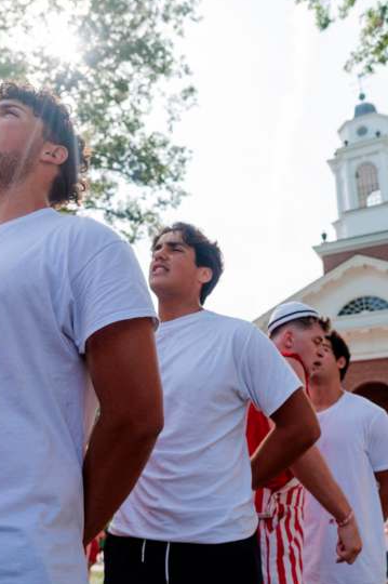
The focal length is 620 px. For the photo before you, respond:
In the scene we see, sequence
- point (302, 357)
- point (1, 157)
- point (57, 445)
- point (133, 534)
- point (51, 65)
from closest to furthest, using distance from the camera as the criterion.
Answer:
point (57, 445) < point (1, 157) < point (133, 534) < point (302, 357) < point (51, 65)

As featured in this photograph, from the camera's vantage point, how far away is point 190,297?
2955 millimetres

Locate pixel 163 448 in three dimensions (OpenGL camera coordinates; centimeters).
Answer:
(-12, -61, -242)

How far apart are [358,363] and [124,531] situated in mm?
26634

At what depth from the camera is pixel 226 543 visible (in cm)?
222

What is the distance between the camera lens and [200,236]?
3072mm

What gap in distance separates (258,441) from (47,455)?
1.62m

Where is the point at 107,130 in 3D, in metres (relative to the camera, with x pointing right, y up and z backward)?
(-2.19, 4.08, -15.87)

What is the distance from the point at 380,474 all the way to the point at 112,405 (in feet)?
8.77

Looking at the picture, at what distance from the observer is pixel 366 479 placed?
11.3 feet

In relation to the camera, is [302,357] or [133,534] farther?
[302,357]

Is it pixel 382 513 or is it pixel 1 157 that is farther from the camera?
pixel 382 513

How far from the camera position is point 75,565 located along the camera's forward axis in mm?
1292

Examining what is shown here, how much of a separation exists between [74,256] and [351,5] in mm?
10556

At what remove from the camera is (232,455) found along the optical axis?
2387 millimetres

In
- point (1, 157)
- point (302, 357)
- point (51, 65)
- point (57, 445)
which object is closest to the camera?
point (57, 445)

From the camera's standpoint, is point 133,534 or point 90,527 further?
point 133,534

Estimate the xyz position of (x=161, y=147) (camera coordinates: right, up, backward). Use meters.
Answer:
(-0.87, 3.86, -16.81)

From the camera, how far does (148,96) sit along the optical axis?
16254 millimetres

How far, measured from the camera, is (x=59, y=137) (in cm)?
187

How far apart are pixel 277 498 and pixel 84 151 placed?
1658 mm

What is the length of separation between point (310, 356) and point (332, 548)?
40.2 inches

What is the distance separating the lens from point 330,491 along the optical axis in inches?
104
